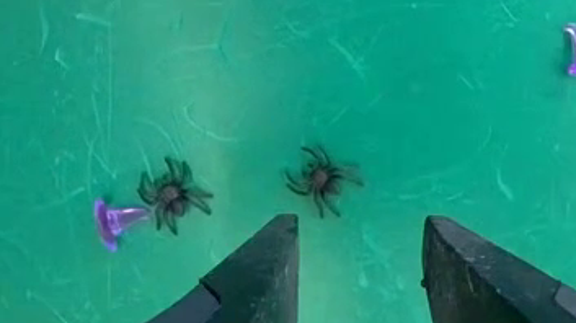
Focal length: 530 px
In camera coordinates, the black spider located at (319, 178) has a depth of 24.1 centimeters.
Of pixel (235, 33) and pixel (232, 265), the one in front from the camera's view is pixel (232, 265).
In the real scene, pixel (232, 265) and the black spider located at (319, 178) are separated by 16.0 centimeters, point to point.
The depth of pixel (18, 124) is 25.0 centimeters.
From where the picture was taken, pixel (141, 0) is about 24.2 centimeters away.
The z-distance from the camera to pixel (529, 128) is 23.2 centimeters.
